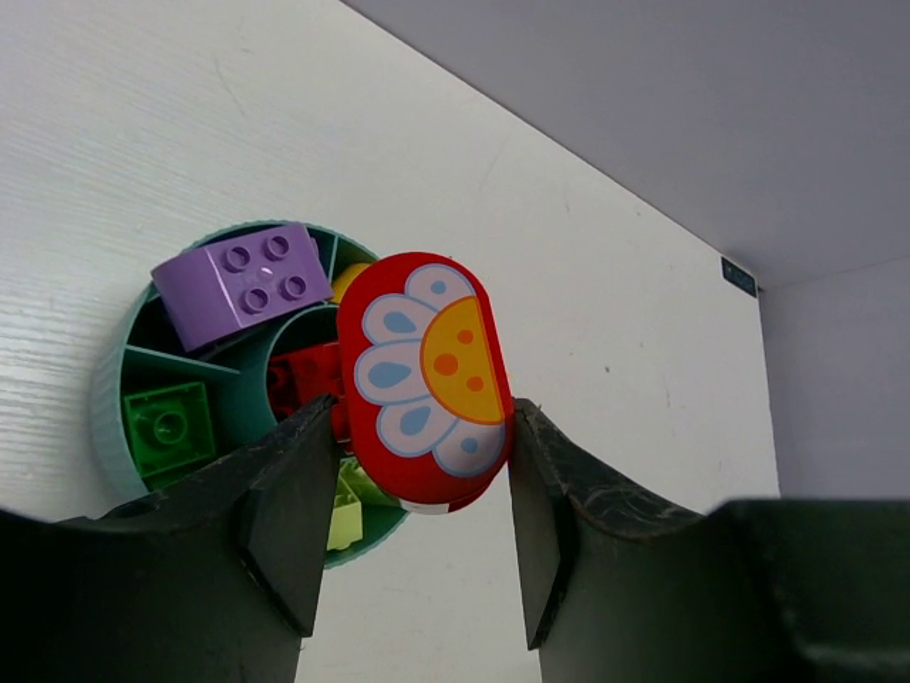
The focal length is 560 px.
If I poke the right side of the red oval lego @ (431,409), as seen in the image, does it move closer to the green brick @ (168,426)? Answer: yes
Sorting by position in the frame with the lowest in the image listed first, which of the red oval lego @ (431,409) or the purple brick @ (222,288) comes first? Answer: the red oval lego
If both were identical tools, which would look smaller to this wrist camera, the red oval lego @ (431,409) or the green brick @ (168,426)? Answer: the green brick
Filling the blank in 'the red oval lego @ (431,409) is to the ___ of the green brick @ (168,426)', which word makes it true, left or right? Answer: right
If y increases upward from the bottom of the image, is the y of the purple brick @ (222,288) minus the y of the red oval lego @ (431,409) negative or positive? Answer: positive
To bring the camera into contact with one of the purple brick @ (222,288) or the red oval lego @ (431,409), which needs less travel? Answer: the red oval lego
